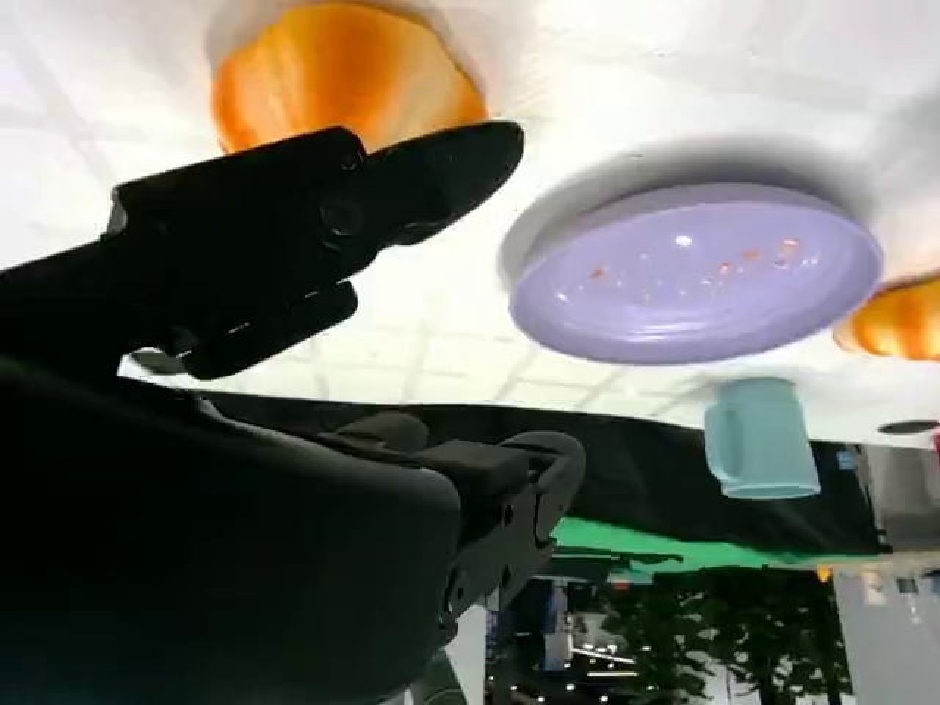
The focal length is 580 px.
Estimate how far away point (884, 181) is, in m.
0.265
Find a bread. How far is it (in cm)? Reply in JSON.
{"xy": [342, 74], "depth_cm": 19.2}
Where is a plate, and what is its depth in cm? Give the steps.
Pixel: (691, 273)
Endpoints: (513, 285), (882, 263)
Apparent span = sqrt((882 - 513)^2 + (285 - 263)^2) = 370 px
Physical span ≈ 18.9 cm
Depth = focal length * physical span / apparent span = 580 * 18.9 / 370 = 29.6 cm
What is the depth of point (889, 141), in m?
0.242
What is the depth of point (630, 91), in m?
0.213
